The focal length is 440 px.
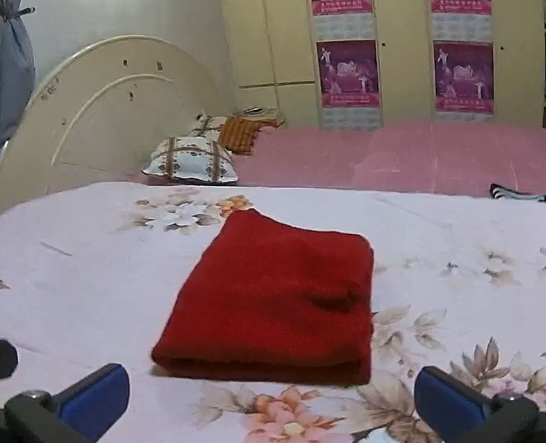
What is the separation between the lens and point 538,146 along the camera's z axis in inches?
66.39

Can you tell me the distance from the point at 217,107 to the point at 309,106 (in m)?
0.639

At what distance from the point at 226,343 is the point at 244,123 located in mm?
2009

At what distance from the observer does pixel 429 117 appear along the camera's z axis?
2665 millimetres

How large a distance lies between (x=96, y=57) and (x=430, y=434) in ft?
5.888

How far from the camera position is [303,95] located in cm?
285.4

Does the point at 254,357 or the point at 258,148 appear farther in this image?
the point at 258,148

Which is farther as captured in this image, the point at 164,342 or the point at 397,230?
the point at 397,230

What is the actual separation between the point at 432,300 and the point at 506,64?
2.514m

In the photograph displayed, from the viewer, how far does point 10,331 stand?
0.516m

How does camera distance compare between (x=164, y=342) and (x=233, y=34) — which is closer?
(x=164, y=342)

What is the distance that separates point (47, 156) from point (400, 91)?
2111 millimetres

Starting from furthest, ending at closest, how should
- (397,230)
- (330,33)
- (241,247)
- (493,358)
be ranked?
1. (330,33)
2. (397,230)
3. (241,247)
4. (493,358)

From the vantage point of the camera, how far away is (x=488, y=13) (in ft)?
7.348

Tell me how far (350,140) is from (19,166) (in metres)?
1.538

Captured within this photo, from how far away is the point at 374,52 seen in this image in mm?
2586

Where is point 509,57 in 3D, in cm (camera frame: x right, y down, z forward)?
(144.7, -106.0, 232.4)

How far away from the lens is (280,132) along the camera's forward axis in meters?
2.487

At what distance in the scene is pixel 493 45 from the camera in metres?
2.326

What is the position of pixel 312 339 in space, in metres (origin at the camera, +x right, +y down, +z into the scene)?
(0.036, 0.107, 0.389)

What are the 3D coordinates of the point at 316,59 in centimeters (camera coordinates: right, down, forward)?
(27.8, -105.5, 271.8)

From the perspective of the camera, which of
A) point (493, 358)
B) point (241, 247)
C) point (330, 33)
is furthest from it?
point (330, 33)

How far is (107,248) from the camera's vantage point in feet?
2.302
